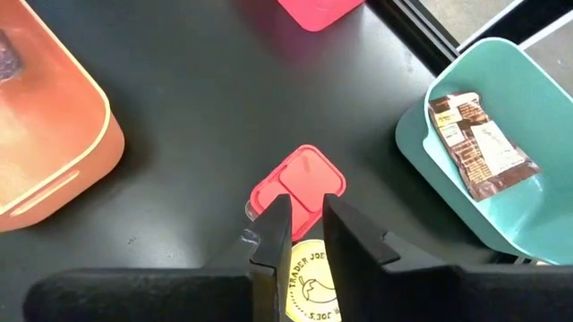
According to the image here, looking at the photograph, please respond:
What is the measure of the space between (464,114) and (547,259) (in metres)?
0.15

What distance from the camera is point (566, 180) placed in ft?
1.02

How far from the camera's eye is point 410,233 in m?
0.30

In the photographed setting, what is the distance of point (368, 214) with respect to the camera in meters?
0.30

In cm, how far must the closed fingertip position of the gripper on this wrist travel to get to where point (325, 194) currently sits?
0.8

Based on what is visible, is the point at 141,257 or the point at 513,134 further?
the point at 513,134

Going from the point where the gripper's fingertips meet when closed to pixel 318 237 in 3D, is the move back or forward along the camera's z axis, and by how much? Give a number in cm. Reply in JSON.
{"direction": "forward", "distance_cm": 17.6}

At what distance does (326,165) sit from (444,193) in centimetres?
15.9

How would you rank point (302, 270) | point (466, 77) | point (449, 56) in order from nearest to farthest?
1. point (302, 270)
2. point (466, 77)
3. point (449, 56)

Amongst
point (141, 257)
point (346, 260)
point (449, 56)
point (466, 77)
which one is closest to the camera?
point (346, 260)

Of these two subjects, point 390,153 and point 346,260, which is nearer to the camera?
point 346,260

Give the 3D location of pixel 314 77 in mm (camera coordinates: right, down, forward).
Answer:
(34, -94, 331)

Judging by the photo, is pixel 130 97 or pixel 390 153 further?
pixel 390 153

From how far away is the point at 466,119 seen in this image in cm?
31.6

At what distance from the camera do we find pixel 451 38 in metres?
1.52

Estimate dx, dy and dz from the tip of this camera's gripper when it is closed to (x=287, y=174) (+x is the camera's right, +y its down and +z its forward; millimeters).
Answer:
(-8, -8, 104)

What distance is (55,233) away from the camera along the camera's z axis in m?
0.25

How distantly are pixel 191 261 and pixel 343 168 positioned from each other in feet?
0.57

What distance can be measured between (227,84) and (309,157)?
0.475ft

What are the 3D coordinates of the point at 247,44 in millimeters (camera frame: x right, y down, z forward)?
(-42, -131, 327)

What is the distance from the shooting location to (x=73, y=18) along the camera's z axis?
0.985 ft

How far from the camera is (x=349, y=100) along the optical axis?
1.084 feet

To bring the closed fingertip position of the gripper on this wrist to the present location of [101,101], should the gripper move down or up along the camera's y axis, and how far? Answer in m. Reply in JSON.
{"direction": "up", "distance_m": 0.061}

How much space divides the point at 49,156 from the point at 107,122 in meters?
0.11

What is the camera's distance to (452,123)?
0.32m

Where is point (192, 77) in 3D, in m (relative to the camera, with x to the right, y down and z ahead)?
(-0.097, -0.087, 0.306)

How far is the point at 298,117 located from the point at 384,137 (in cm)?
10.0
